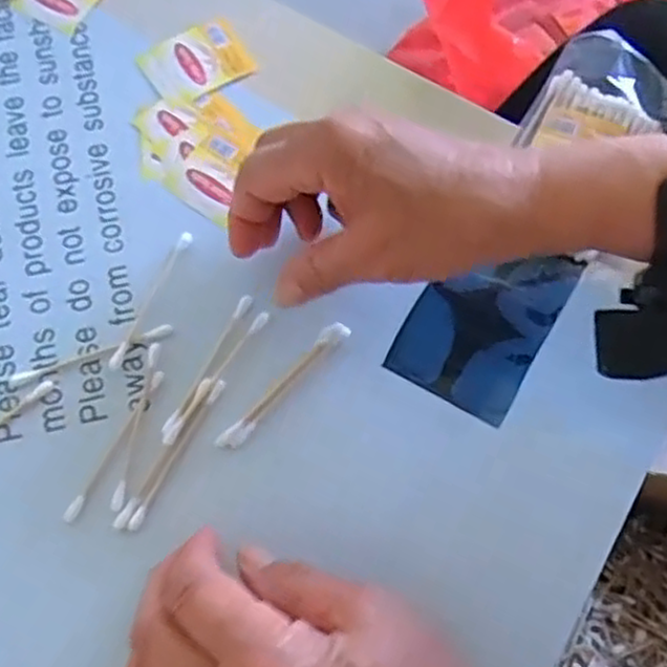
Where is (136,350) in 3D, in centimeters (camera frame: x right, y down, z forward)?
(-8.9, 0.8, 34.8)

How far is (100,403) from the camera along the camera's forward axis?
0.341m

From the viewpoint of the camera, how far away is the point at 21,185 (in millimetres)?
376

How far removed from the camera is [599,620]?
0.654 m

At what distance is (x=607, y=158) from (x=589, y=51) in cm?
13.1

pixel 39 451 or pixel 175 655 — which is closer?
pixel 175 655

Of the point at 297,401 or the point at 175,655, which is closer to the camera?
the point at 175,655

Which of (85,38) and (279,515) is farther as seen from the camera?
(85,38)

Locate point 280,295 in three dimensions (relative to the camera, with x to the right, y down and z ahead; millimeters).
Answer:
(-23, -16, 328)

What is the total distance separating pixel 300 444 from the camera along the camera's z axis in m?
0.335

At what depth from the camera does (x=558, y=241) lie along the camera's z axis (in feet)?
0.914

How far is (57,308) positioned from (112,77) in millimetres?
129

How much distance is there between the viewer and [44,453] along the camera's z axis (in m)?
0.332

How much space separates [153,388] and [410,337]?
0.389 ft

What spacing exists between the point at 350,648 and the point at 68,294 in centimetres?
20.8

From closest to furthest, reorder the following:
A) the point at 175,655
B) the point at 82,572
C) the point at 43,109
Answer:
the point at 175,655, the point at 82,572, the point at 43,109

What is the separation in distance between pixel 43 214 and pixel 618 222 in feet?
0.855

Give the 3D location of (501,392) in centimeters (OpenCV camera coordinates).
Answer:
(7.6, 2.7, 34.6)

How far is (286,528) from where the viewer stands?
0.324 meters

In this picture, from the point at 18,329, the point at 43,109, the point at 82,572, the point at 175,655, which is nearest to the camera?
the point at 175,655

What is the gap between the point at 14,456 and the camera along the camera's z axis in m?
0.330

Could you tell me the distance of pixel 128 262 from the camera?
0.364 meters

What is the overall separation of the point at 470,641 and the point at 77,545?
0.167 m
